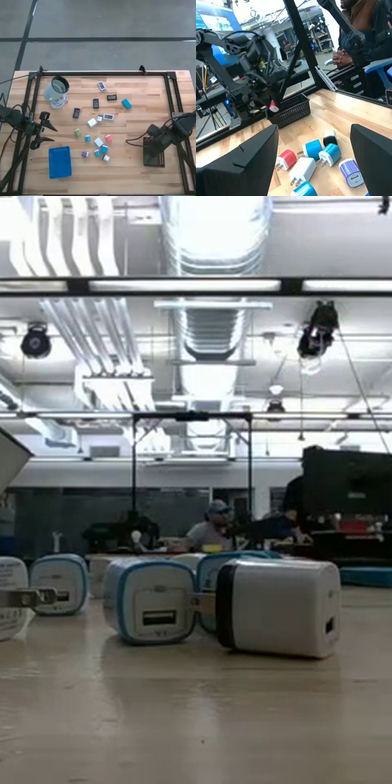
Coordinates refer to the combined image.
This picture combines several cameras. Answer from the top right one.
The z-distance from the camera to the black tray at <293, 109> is 23in.
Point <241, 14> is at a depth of 149in.
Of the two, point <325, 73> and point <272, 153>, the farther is point <325, 73>.
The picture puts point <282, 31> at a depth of 146in.
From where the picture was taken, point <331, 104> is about 24in away.
